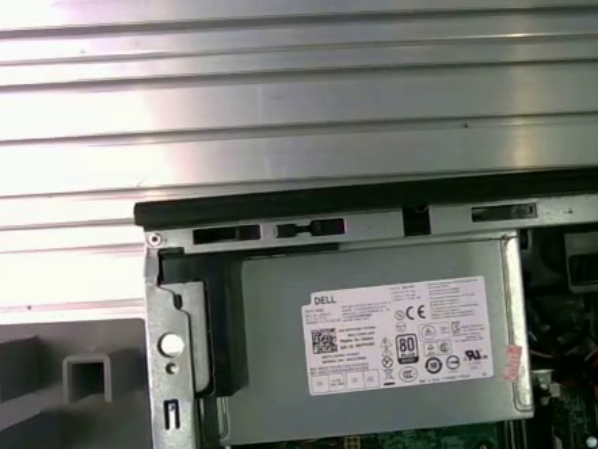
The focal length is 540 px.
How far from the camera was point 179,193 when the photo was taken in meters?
0.394

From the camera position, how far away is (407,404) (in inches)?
8.41

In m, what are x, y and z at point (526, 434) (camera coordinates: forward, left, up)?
(0.334, -0.151, -0.140)

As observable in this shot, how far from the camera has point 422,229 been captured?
212mm

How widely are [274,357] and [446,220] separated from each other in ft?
0.294

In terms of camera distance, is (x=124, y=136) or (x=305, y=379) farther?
(x=124, y=136)

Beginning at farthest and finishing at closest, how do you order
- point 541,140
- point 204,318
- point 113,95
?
point 113,95, point 541,140, point 204,318

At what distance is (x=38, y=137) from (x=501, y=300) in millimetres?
342

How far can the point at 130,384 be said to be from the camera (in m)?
0.361

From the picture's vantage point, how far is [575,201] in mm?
208

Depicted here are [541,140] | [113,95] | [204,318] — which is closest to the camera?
[204,318]

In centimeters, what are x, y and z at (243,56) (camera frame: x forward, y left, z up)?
(40.1, 3.9, 12.1)

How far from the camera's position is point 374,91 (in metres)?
0.392

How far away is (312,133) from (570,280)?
223 millimetres

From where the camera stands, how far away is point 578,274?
0.711 ft

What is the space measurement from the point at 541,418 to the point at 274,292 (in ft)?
0.740

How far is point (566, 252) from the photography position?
0.715ft

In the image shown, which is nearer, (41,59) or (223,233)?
(223,233)

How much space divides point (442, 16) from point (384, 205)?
24.2 cm

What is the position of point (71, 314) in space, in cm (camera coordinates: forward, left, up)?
(39.0, 16.0, -6.4)

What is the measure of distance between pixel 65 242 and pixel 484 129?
0.311 m

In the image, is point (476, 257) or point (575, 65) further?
point (575, 65)

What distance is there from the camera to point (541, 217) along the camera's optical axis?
209 mm
